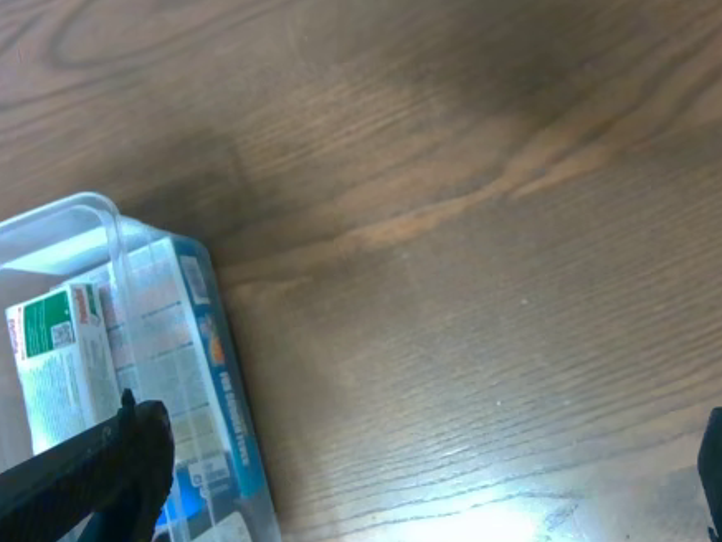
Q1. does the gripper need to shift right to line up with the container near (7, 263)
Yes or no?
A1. No.

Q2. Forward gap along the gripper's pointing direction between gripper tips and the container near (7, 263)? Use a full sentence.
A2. Looking down the gripper's axis, the fingertips are behind the container near (7, 263) by 21 centimetres.

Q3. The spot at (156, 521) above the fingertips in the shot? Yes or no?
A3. No.

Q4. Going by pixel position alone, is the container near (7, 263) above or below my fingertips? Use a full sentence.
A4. In the image, the container near (7, 263) is above the fingertips.

